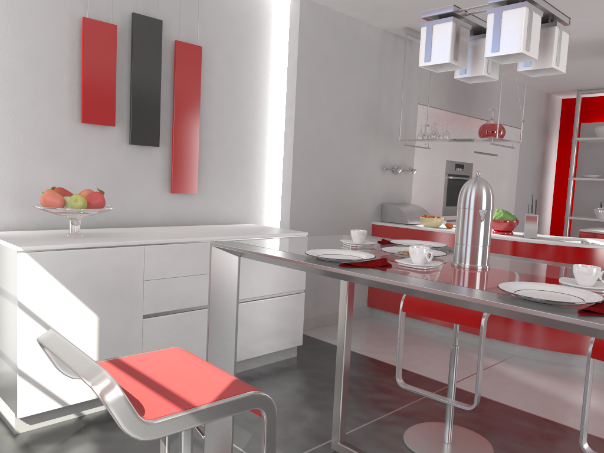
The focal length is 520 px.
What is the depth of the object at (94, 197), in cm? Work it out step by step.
Edges: (97, 187), (97, 208)
Actual size ≈ 11.0 cm
Size in pixels = 208 - 187 = 21 px
Distance from the camera = focal length × actual size / size in pixels = 520 × 11.0 / 21 = 272.4 cm
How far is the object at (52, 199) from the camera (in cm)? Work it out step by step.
Edges: (40, 200), (64, 200)
Actual size ≈ 12.7 cm
Size in pixels = 64 - 40 = 24 px
Distance from the camera = focal length × actual size / size in pixels = 520 × 12.7 / 24 = 275.2 cm
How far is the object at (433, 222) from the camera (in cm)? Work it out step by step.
Edges: (420, 220), (444, 221)
Actual size ≈ 20.6 cm
Size in pixels = √((444 - 420)² + (221 - 220)²) = 24 px
Distance from the camera = focal length × actual size / size in pixels = 520 × 20.6 / 24 = 446.3 cm
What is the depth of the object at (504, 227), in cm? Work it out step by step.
Edges: (492, 224), (517, 225)
Actual size ≈ 20.4 cm
Size in pixels = √((517 - 492)² + (225 - 224)²) = 25 px
Distance from the camera = focal length × actual size / size in pixels = 520 × 20.4 / 25 = 424.3 cm
